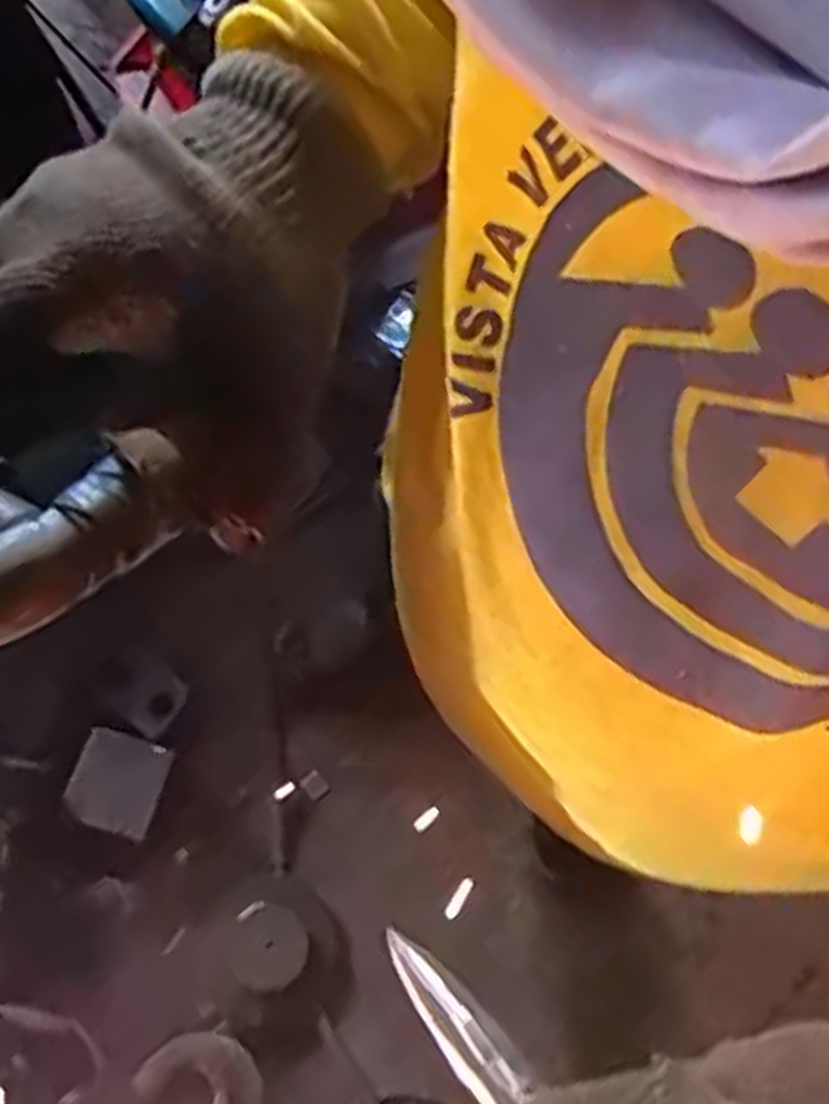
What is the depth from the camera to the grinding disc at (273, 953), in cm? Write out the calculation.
Opposite edges: (263, 899), (263, 996)
Actual size across the line of sight: about 10.5 cm
Size in pixels = 996 - 899 = 97 px
Focal length: about 1020 px
Distance = focal length * actual size / size in pixels = 1020 * 10.5 / 97 = 110.4 cm
